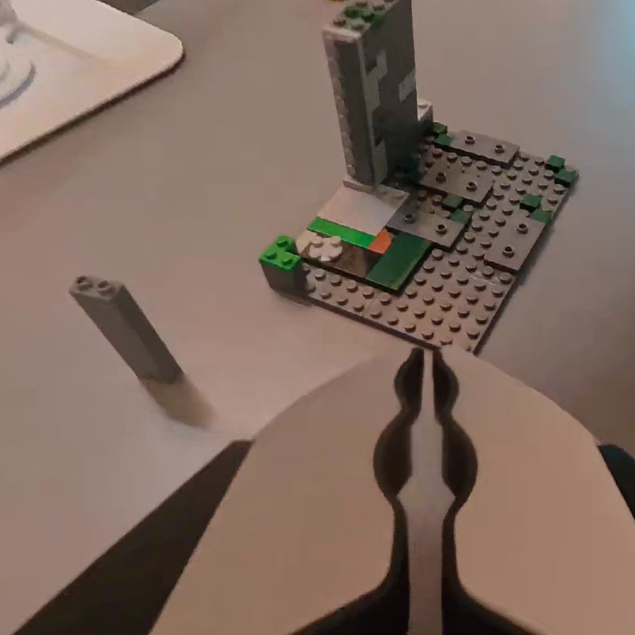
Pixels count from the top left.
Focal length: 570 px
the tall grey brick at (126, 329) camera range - 21 cm.
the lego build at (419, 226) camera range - 26 cm.
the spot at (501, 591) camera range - 6 cm.
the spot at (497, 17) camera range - 39 cm.
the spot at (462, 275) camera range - 24 cm.
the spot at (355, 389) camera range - 11 cm.
